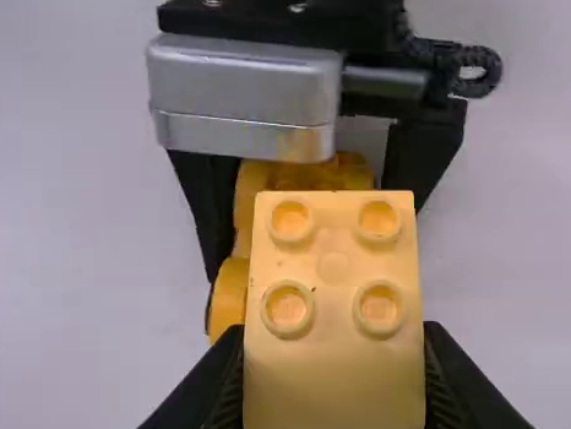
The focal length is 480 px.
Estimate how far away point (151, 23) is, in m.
0.265
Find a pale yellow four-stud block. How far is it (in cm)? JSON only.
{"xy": [332, 364], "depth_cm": 8.4}
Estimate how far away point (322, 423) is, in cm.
8.2
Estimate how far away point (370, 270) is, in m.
0.090
